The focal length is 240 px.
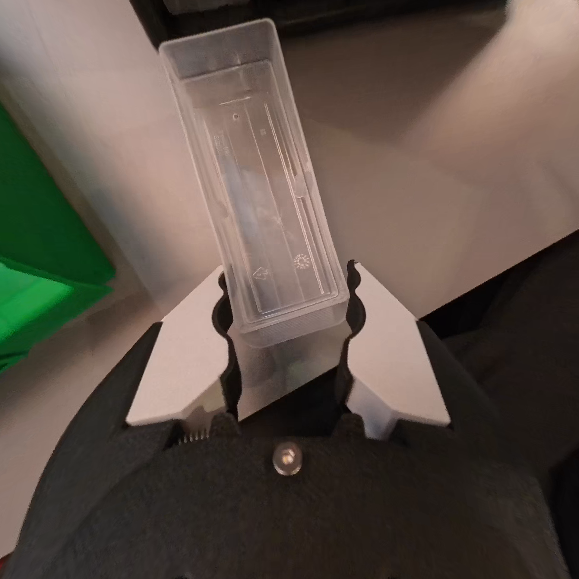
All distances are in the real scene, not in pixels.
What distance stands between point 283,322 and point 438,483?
0.086 meters

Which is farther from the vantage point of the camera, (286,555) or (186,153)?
(186,153)

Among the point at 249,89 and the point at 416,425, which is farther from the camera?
the point at 249,89

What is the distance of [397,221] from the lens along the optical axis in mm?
171

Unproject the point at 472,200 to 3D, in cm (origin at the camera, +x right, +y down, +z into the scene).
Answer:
(13.0, -6.3, 17.2)

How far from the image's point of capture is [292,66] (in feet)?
0.571

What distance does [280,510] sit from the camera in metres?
0.042

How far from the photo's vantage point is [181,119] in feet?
0.456

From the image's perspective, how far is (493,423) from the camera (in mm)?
59

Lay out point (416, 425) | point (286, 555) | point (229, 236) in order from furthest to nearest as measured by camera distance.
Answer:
point (229, 236), point (416, 425), point (286, 555)

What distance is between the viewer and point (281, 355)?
6.59 inches

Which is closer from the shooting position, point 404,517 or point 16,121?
point 404,517

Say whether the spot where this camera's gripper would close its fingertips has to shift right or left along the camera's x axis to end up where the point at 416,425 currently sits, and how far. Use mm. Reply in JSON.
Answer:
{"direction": "right", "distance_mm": 31}

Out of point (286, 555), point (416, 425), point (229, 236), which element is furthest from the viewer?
point (229, 236)

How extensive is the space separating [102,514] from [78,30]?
28.5 cm

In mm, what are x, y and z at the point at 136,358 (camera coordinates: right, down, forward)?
(-48, 21, 75)

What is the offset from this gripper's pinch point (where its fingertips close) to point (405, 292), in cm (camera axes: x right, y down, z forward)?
(8.1, 1.7, 1.8)

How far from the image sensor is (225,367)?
72 millimetres

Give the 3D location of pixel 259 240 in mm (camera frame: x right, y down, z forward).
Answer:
(-20, -33, 166)

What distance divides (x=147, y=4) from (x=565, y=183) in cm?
28.8

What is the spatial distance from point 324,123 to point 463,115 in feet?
0.330

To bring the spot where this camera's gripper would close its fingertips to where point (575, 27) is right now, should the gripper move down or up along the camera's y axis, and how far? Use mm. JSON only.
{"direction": "up", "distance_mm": 174}

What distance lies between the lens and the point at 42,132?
170mm

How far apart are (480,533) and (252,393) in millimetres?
142

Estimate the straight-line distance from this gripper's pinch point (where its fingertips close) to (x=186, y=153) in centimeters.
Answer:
11.0

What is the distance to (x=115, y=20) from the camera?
174 mm

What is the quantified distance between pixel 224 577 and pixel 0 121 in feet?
0.842
